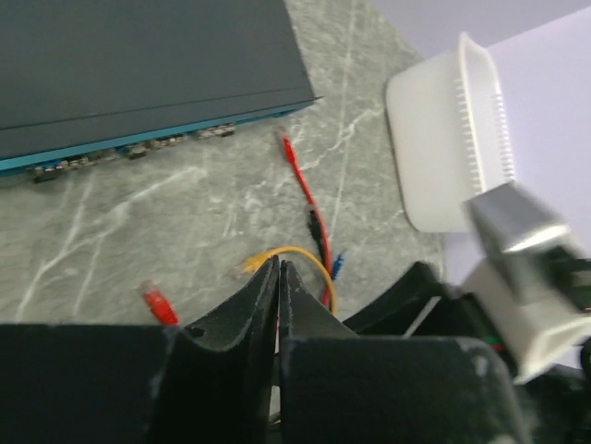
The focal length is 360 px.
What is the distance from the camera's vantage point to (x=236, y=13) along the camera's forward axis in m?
0.336

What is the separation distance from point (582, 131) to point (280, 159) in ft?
2.100

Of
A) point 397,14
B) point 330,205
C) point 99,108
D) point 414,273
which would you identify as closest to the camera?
point 414,273

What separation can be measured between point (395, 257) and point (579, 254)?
0.487 meters

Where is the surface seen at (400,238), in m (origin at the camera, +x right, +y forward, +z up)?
(0.188, 0.642, -0.024)

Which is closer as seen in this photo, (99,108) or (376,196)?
(99,108)

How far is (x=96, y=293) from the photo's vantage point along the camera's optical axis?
0.846 feet

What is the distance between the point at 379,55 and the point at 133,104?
21.30 inches

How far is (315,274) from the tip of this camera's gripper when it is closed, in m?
0.303

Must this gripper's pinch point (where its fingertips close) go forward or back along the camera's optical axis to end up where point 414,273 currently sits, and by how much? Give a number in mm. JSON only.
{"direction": "forward", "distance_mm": 51}

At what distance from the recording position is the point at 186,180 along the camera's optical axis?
12.79 inches

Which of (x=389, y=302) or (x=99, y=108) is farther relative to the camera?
(x=99, y=108)

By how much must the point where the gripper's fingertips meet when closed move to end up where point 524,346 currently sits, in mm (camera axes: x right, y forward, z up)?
(105, 4, -35)

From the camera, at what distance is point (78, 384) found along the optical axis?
0.030 metres

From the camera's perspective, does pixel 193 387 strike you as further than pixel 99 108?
No

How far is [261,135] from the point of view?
405 mm

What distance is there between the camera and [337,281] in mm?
483

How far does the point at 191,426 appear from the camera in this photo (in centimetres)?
3.8

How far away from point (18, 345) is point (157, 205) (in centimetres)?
28.5

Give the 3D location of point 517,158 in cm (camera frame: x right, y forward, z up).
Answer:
(47.3, 75.8, 13.9)

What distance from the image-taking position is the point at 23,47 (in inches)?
8.07

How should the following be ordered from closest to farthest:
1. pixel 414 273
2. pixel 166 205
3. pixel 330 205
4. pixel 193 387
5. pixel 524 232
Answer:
1. pixel 193 387
2. pixel 524 232
3. pixel 414 273
4. pixel 166 205
5. pixel 330 205

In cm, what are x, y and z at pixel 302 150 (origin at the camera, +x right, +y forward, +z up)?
(1.0, 45.8, 9.3)

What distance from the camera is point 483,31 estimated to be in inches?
30.13

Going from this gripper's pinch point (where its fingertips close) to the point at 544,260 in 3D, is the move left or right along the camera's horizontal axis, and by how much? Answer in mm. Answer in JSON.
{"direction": "right", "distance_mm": 103}

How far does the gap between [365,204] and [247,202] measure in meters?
0.243

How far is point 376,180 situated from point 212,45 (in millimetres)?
362
